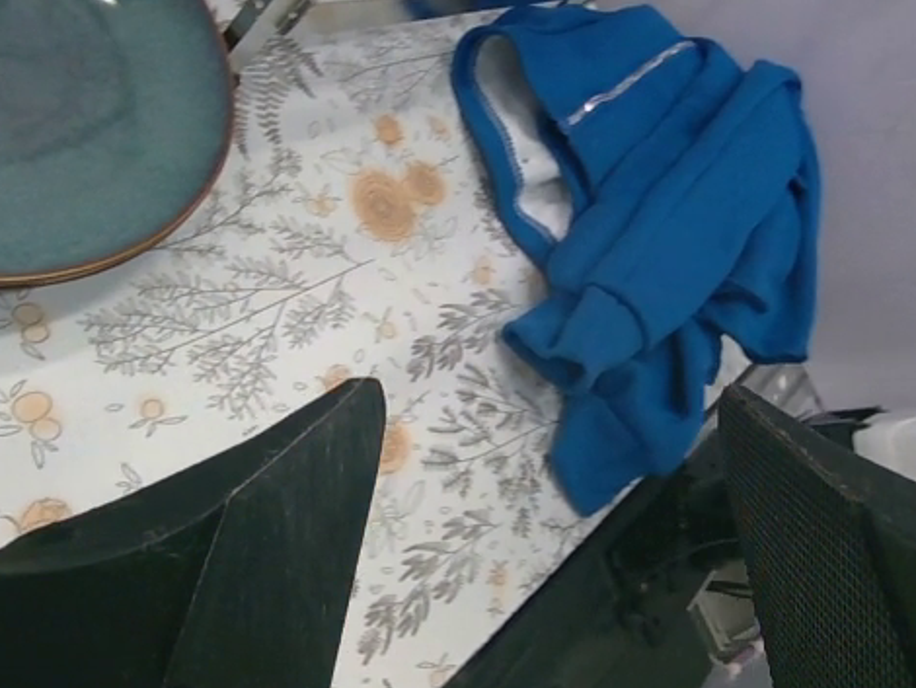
how far till the fingertips are even with the teal plate @ <88, 86>
A: 0.193 m B: 0.102 m
A
The teal plate @ <88, 86> — left of the gripper or not?
A: Yes B: No
A
